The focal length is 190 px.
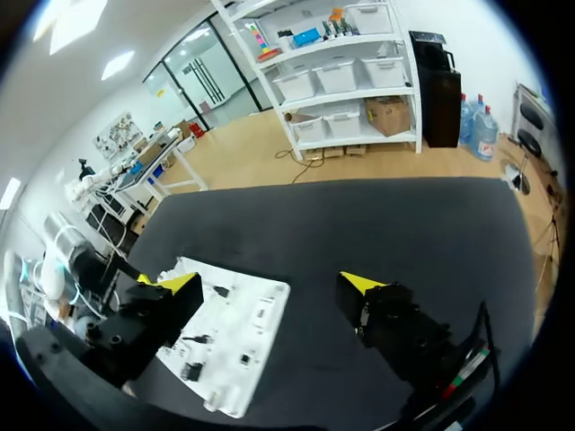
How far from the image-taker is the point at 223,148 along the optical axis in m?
2.620

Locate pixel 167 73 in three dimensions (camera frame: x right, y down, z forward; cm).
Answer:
(-198.6, -248.4, 232.9)

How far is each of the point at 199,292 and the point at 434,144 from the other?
1.823m

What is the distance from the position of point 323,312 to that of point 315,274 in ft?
0.202

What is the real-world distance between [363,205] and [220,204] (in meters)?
0.361

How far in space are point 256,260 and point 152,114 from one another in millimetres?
3881

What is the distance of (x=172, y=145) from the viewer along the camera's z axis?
1559 millimetres

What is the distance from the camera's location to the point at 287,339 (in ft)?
0.726

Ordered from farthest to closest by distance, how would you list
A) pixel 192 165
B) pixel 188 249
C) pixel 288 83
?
pixel 192 165
pixel 288 83
pixel 188 249

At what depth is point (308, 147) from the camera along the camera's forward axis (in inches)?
61.71

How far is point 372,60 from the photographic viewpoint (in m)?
0.796

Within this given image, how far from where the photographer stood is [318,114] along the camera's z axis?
137.6 centimetres

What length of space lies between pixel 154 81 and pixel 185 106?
0.916 metres

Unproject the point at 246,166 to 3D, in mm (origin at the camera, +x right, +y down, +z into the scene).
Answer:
(-331, -471, 2000)

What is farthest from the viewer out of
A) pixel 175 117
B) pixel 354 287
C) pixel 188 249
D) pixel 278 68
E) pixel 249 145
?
pixel 175 117

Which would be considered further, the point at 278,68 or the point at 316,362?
the point at 278,68

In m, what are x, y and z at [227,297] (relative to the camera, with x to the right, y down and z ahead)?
(-0.087, 0.154, 0.301)

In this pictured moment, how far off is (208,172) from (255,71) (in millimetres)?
1480

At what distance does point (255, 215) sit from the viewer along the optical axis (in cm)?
41.5

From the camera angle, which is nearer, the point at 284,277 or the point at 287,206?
the point at 284,277

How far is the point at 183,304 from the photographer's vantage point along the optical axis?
7.6 cm

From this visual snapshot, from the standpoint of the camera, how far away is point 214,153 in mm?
2649

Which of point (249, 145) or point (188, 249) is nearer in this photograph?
point (188, 249)
